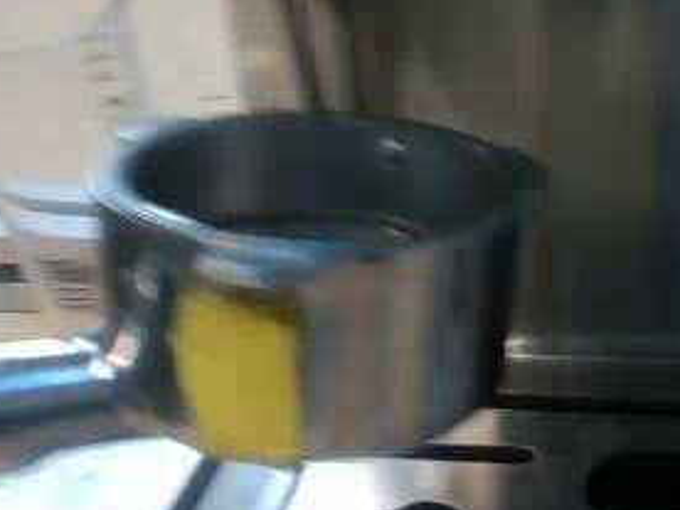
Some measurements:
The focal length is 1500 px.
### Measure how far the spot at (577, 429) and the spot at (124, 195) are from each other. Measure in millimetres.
122

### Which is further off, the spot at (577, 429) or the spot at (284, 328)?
spot at (577, 429)

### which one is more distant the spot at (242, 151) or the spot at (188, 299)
spot at (242, 151)

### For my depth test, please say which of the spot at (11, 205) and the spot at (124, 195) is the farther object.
spot at (11, 205)

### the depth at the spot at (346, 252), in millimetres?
193

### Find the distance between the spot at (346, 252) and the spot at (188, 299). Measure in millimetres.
22

